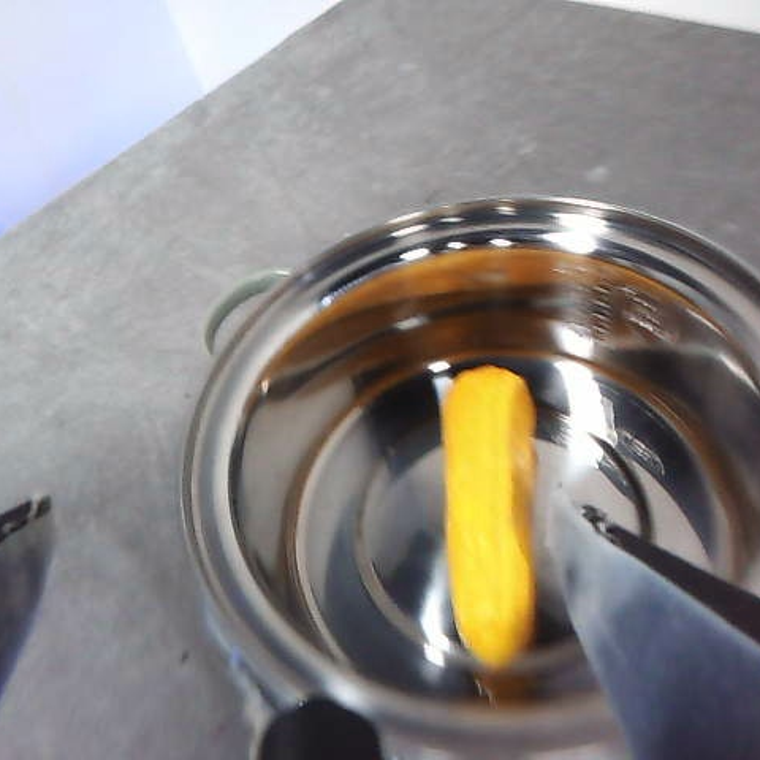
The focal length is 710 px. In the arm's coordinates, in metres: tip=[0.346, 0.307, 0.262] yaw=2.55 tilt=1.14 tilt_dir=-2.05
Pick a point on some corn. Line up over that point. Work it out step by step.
Corn: at (490, 510)
Going straight down, the gripper lands at: (390, 709)
Error right in the image ≈ 0.042 m
Error up in the image ≈ 0.091 m
Image right, in the arm's axes = (cos(yaw), sin(yaw)) = (cos(2.55), sin(2.55)) = (-0.830, 0.558)
Image up, in the arm's axes = (-sin(yaw), cos(yaw)) = (-0.558, -0.830)
Move = error right × image right + error up × image up = 0.042 × (-0.830, 0.558) + 0.091 × (-0.558, -0.830) = (-0.086, -0.052) m
Target = tip + move = (0.346, 0.307) + (-0.086, -0.052) = (0.260, 0.255) m
Length of the move = √((-0.086)² + (-0.052)²) = 0.100 m
Lined up already (within 0.02 m)? 0.100 ≥ 0.02, so no
